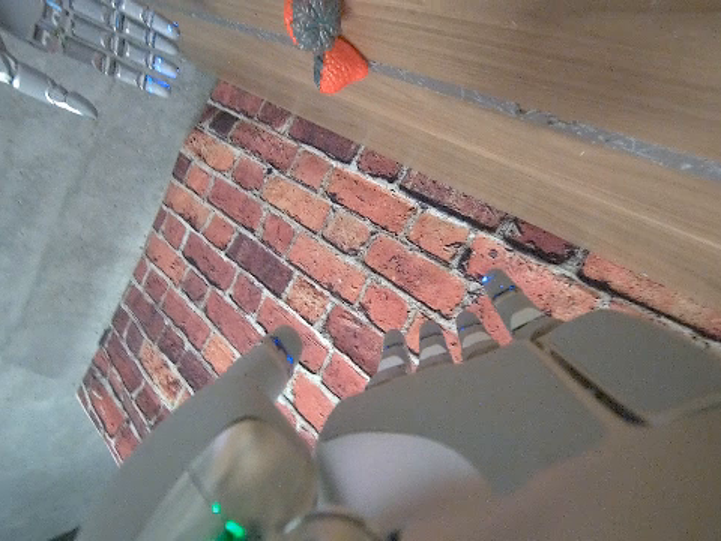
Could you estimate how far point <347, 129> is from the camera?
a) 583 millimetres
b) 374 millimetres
a) 583 millimetres
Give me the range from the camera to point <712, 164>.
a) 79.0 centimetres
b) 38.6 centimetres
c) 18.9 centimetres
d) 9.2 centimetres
c) 18.9 centimetres
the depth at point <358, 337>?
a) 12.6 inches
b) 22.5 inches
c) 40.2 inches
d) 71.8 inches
b) 22.5 inches
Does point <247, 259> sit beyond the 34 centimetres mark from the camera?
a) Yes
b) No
a) Yes
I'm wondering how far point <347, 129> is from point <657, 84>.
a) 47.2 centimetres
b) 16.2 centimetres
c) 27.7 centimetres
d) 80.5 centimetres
a) 47.2 centimetres
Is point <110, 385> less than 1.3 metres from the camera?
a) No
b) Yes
b) Yes
